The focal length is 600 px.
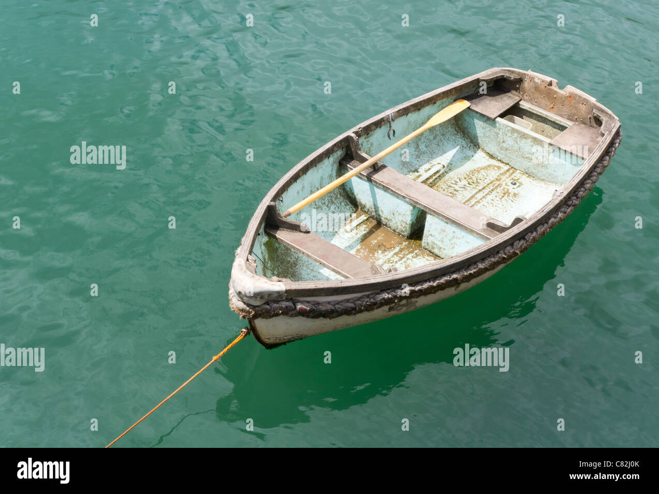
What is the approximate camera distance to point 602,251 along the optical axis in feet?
35.5

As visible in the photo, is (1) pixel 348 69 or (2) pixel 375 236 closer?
(2) pixel 375 236

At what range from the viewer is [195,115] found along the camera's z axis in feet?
42.7

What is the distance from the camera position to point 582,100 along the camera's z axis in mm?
11729

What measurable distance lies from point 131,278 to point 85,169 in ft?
10.2

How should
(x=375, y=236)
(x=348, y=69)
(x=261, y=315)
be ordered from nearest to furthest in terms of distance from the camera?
(x=261, y=315), (x=375, y=236), (x=348, y=69)

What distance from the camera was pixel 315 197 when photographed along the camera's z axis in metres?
9.18

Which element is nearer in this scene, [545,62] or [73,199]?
[73,199]

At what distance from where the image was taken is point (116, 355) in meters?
8.81

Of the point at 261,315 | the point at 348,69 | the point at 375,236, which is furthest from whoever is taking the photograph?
the point at 348,69

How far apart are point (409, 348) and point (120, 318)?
4483mm

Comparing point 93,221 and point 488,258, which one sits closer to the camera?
point 488,258

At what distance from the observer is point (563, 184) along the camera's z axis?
1135 centimetres

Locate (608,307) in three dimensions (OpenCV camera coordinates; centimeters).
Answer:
(459, 99, 989)

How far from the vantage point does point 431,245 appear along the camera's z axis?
9.89 meters

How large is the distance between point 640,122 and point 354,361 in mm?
9090

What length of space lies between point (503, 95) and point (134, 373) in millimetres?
8981

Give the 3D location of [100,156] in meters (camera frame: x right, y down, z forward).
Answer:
(-4.57, -1.80, 11.98)

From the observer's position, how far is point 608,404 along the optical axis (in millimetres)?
8618

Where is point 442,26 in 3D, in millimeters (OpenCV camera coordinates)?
(2950, -5765, 15694)

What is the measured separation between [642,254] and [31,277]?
1049cm

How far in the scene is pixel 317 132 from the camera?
12765 millimetres
